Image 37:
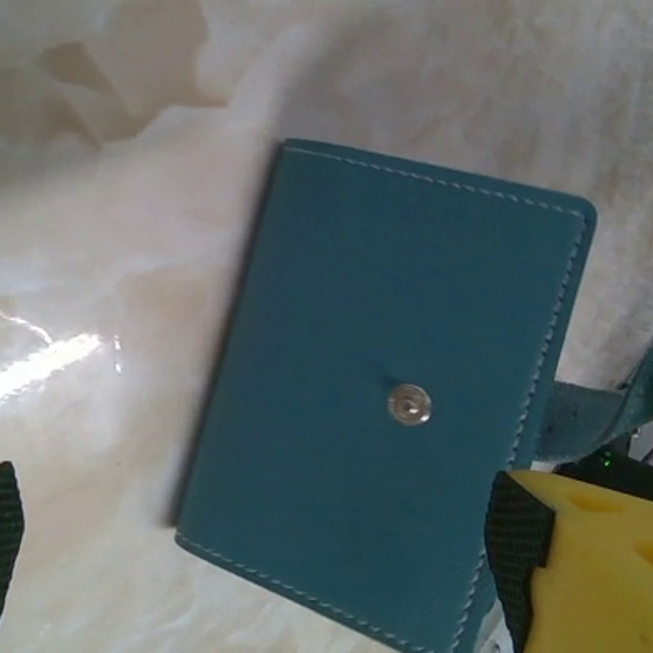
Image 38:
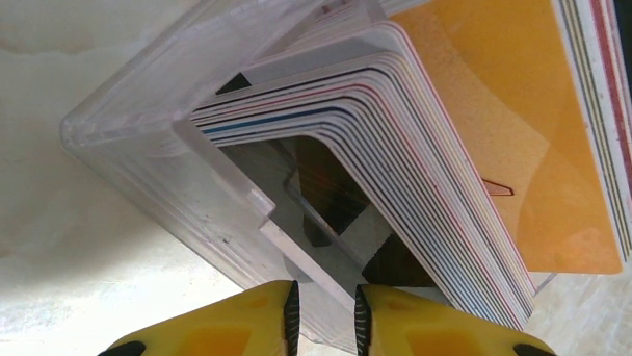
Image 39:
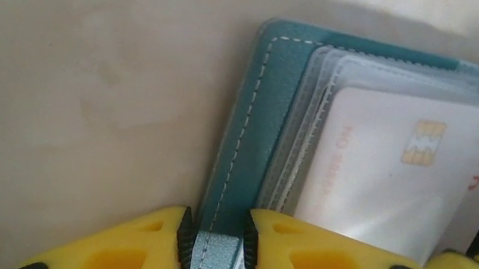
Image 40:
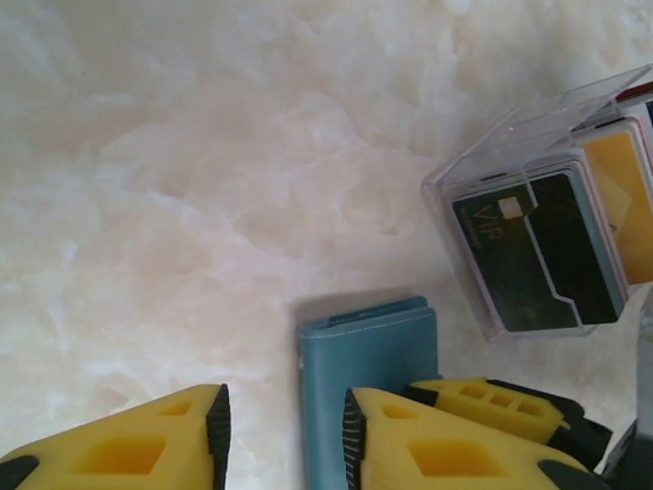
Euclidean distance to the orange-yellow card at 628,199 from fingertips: 22.3 centimetres
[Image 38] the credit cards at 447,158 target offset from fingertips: right by 2.1 centimetres, up by 3.9 centimetres, back by 0.5 centimetres
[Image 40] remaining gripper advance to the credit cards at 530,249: 13.9 centimetres
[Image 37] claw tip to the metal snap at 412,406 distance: 6.2 centimetres
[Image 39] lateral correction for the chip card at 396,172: right
